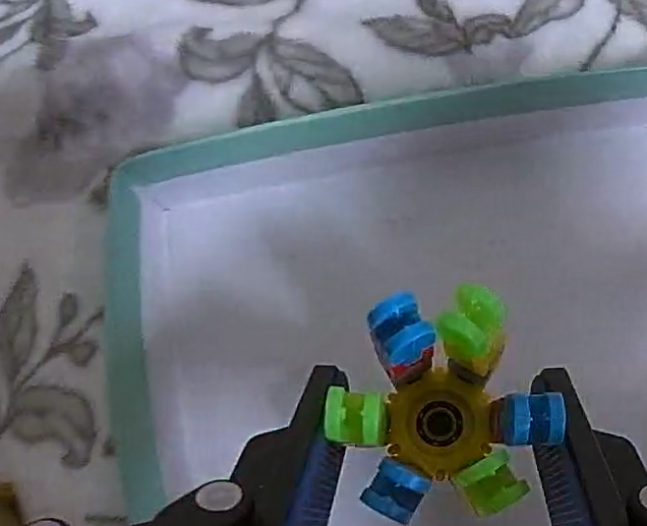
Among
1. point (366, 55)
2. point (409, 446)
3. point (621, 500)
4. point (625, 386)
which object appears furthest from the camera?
point (366, 55)

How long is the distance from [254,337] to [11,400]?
0.09 m

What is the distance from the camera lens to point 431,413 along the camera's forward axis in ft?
0.35

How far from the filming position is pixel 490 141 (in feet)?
0.54

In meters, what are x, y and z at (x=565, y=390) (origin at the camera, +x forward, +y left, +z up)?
(0.102, -0.043, -0.024)

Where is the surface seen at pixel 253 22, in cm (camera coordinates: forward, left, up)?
(18.9, 2.6, 7.9)

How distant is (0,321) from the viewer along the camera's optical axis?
0.18 metres

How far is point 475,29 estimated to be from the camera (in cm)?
18.1

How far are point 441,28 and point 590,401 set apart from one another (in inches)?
4.89

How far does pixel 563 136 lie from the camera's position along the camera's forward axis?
0.17 metres

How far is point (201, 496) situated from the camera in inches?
3.19

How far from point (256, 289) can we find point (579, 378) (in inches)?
3.59

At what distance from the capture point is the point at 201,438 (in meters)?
0.16

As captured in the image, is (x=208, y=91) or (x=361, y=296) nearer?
(x=361, y=296)

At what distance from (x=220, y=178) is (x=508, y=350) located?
0.09 meters

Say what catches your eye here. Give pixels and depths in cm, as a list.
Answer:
- spinner toy (442, 422): 10.6 cm

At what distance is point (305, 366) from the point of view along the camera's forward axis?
0.523 ft

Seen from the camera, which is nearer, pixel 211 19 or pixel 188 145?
pixel 188 145
